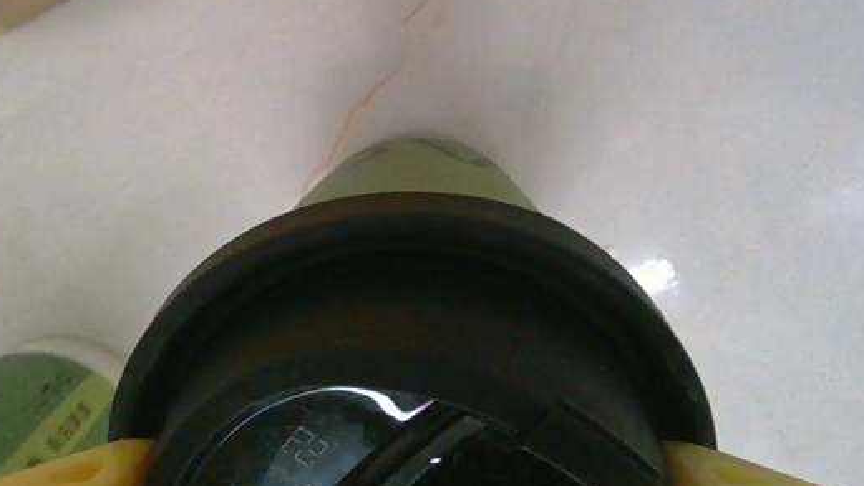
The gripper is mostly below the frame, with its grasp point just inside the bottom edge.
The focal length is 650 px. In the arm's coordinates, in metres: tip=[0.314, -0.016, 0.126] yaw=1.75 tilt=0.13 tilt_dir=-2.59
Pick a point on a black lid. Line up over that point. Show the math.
Black lid: at (410, 410)
Where the gripper would land: (407, 476)
Error right in the image ≈ 0.000 m
Error up in the image ≈ 0.019 m
Image right, in the arm's axes = (cos(yaw), sin(yaw)) = (cos(1.75), sin(1.75)) = (-0.178, 0.984)
Image up, in the arm's axes = (-sin(yaw), cos(yaw)) = (-0.984, -0.178)
Move = error right × image right + error up × image up = 0.000 × (-0.178, 0.984) + 0.019 × (-0.984, -0.178) = (-0.019, -0.003) m
Goal = tip + move = (0.314, -0.016) + (-0.019, -0.003) = (0.295, -0.019) m
Distance to move = √((-0.019)² + (-0.003)²) = 0.019 m
Lined up before moving (within 0.02 m)? 0.019 < 0.02, so yes
